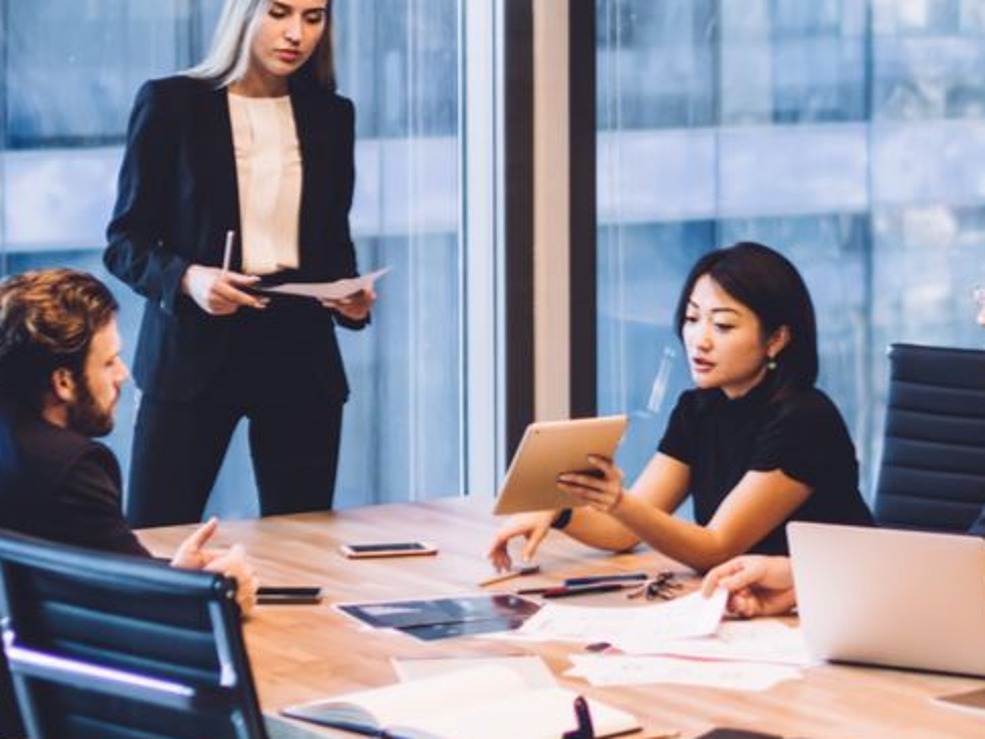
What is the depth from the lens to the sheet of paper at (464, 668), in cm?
318.0
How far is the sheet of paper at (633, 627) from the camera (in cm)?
346.1
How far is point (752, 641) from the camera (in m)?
3.35
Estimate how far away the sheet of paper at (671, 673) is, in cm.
319.9
